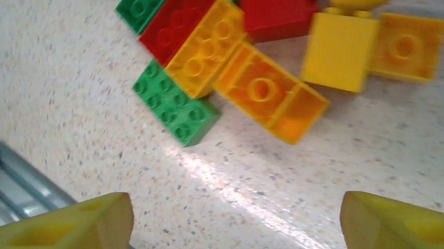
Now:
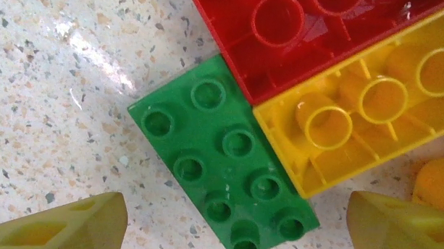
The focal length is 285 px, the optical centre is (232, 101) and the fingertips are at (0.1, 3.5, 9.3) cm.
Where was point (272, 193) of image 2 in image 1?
[184, 102]
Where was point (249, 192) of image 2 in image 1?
[177, 105]
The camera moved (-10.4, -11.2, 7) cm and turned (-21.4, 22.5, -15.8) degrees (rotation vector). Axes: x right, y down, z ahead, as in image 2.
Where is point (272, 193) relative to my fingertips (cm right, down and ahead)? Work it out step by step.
Same point in image 1: (184, 102)
Lens distortion: small
With the camera's turn undone = (184, 102) rotated by (21.4, -22.5, 15.8) degrees = (62, -55)
Parallax in y = -55 − 193 = -248 px
Pixels from centre = -55 − 101 = -156 px
Depth = (focal length × move down − pixels from centre × move ahead) / parallax = (285 × (-11.2) − (-156) × 7) / (-248) = (-3192 − (-1092)) / (-248) = -2100 / (-248) = 8.5 cm
Right of the camera = (x − centre x) × depth / focal length = (272 − 232) × 8.5 / 285 = 1.2 cm
Down from the camera = (y − centre y) × depth / focal length = (193 − 101) × 8.5 / 285 = 2.7 cm
Offset = (right, down, depth) − fingertips = (1.2, 2.7, 8.5) − (0.1, 3.5, 9.3) = (1.1, -0.8, -0.8) cm
Between the fingers? yes
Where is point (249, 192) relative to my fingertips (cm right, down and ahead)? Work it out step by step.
Same point in image 1: (177, 105)
Lens distortion: small
With the camera's turn undone = (177, 105) rotated by (21.4, -22.5, 15.8) degrees = (51, -55)
Parallax in y = -55 − 192 = -247 px
Pixels from centre = -55 − 101 = -156 px
Depth = (focal length × move down − pixels from centre × move ahead) / parallax = (285 × (-11.2) − (-156) × 7) / (-247) = (-3192 − (-1092)) / (-247) = -2100 / (-247) = 8.5 cm
Right of the camera = (x − centre x) × depth / focal length = (249 − 232) × 8.5 / 285 = 0.5 cm
Down from the camera = (y − centre y) × depth / focal length = (192 − 101) × 8.5 / 285 = 2.7 cm
Offset = (right, down, depth) − fingertips = (0.5, 2.7, 8.5) − (0.1, 3.5, 9.3) = (0.4, -0.8, -0.8) cm
Between the fingers? maybe
